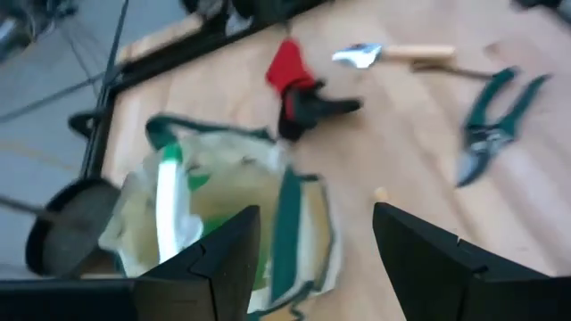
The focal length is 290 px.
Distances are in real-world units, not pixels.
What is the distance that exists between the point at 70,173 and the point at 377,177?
2.243 meters

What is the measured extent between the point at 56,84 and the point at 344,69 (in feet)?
10.692

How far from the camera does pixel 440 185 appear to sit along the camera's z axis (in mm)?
309

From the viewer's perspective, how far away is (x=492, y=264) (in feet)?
0.200

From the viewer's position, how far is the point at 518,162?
0.296m

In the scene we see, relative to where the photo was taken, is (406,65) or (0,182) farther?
(0,182)

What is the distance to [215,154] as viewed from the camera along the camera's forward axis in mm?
268

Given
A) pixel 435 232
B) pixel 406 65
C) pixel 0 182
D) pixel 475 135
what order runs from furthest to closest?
pixel 0 182 > pixel 406 65 > pixel 475 135 > pixel 435 232

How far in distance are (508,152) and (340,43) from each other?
0.980 ft

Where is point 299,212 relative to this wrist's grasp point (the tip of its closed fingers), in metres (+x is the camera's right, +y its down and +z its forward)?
(-0.002, 0.016, 0.097)

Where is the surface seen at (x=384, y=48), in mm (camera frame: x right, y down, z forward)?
(145, -173, 431)

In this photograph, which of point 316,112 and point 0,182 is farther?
point 0,182

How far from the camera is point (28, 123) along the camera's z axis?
8.120 ft

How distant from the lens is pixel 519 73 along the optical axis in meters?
0.348

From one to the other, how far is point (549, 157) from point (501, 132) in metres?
0.048

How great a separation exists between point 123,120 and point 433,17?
579mm

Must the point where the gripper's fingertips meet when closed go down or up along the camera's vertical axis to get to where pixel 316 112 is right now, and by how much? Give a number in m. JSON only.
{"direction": "up", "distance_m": 0.083}

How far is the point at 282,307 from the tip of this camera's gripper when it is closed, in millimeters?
110

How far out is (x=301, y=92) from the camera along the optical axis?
375mm

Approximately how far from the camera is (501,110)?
33.1 centimetres

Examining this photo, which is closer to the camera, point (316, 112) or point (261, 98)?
point (316, 112)

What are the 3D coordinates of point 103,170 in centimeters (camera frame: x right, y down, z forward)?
(-32.5, 1.2, 50.3)

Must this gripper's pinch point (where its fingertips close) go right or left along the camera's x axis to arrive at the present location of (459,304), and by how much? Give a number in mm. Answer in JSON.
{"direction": "right", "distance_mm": 26}

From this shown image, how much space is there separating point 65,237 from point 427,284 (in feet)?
1.283

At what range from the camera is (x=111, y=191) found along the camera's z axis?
346 millimetres

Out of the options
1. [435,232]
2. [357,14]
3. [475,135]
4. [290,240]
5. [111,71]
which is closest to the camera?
[435,232]

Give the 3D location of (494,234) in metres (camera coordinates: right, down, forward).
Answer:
(0.195, 0.066, 0.270)
